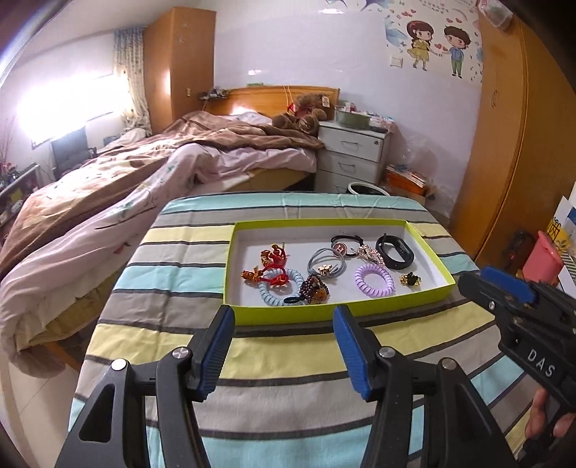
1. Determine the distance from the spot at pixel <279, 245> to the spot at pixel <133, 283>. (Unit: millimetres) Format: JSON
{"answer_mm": 216}
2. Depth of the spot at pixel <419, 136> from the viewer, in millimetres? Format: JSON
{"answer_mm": 1213}
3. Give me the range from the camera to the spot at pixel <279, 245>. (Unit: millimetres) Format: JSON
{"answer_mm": 318}
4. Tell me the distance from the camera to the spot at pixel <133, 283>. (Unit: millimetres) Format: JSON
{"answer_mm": 242}
